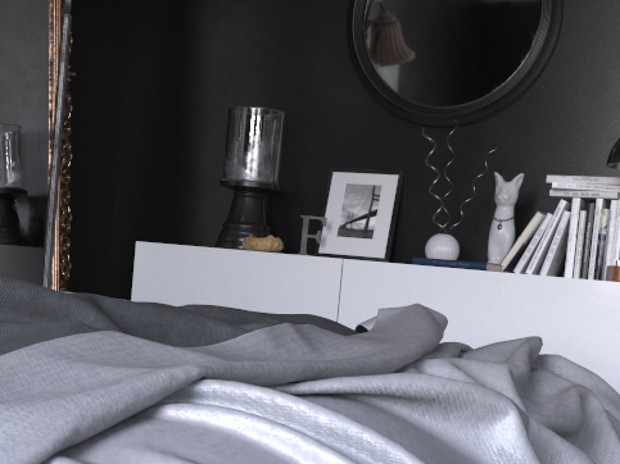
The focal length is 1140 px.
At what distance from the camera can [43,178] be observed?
479 cm

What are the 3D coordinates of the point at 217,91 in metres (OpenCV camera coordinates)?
(-0.43, -0.65, 5.36)

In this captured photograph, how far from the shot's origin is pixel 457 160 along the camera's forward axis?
4905 mm

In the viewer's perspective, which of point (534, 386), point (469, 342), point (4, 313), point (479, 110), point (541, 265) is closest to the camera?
point (4, 313)

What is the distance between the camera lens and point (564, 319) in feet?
13.3

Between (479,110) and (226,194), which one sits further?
(226,194)

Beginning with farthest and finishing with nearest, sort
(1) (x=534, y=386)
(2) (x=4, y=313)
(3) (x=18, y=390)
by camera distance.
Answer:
(1) (x=534, y=386)
(2) (x=4, y=313)
(3) (x=18, y=390)

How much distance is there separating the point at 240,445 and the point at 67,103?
12.9 ft

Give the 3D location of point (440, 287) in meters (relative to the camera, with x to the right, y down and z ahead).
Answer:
(0.48, 0.21, 4.22)

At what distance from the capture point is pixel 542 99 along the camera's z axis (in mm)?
4784

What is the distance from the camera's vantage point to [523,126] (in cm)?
481

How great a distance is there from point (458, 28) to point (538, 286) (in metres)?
1.34

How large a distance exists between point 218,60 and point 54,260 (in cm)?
126

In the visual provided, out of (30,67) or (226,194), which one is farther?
(226,194)

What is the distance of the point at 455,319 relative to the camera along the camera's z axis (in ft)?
13.7

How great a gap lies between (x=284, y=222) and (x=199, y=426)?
13.0ft

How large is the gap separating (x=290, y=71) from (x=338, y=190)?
23.9 inches

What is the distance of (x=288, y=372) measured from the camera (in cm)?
152

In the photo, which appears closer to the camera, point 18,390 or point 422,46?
point 18,390

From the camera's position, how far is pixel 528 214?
15.7 feet

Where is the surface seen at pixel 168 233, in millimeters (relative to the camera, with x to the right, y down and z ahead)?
(-674, 9, 5415)

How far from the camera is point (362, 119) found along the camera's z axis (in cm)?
508

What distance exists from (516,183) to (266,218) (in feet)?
4.08
